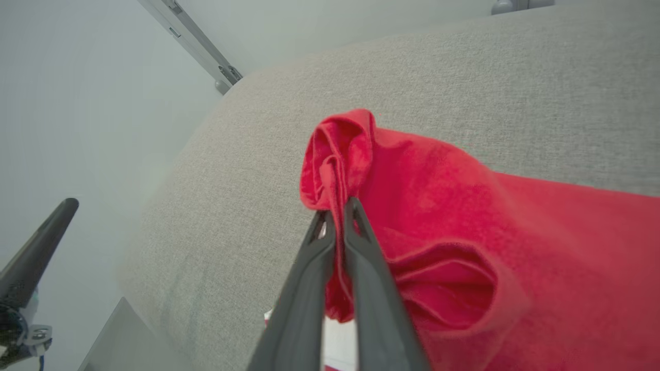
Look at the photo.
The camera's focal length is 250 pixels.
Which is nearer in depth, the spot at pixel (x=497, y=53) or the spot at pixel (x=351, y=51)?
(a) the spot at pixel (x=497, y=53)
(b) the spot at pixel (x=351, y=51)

a

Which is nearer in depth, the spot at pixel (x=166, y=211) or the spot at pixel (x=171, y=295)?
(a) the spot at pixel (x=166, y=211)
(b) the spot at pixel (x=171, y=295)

b

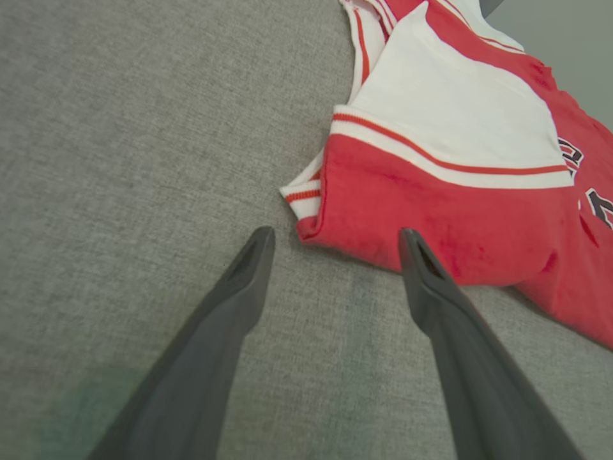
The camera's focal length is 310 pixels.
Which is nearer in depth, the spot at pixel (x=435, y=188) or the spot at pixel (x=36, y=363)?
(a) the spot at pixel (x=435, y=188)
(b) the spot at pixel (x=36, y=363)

b

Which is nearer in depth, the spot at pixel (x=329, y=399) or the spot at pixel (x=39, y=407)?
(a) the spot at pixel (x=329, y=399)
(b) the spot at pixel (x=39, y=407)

b

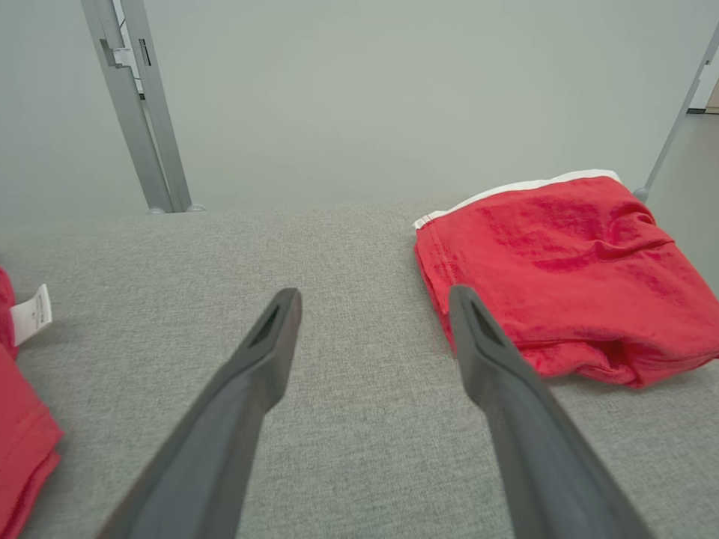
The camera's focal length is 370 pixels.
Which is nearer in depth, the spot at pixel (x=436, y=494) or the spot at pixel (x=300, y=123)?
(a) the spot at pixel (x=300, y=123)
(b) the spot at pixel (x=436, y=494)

b

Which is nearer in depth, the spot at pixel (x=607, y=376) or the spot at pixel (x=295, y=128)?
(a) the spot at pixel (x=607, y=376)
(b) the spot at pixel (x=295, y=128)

a

